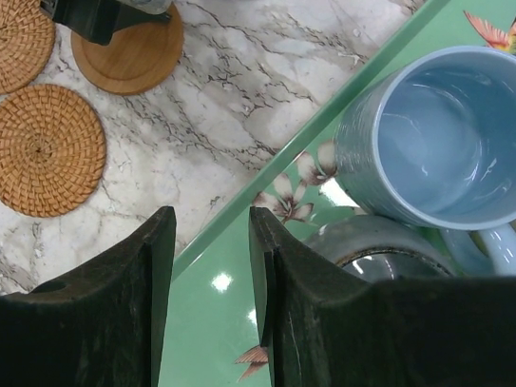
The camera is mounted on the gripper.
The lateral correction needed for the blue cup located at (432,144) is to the right.
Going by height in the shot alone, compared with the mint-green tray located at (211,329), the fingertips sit higher.
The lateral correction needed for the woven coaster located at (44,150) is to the left.
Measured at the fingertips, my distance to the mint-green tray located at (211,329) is 0.170 meters.
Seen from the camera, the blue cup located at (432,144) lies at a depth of 0.260 meters.
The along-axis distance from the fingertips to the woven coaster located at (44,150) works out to 0.122 meters.
